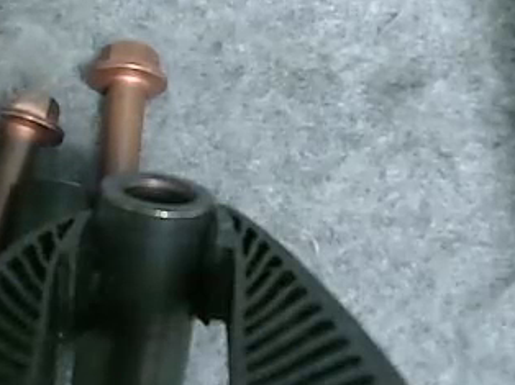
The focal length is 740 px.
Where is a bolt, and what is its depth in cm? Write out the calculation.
Location: (125, 72)
Edge pixels: (120, 41), (139, 157)
Span in pixels = sqrt((139 - 120)^2 + (157 - 41)^2) = 118 px
True span ≈ 3.0 cm
Distance from the camera = focal length * true span / span in pixels = 740 * 3.0 / 118 = 18.8 cm
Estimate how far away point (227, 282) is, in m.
0.117
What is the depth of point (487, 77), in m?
0.185
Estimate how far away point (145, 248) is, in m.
0.119
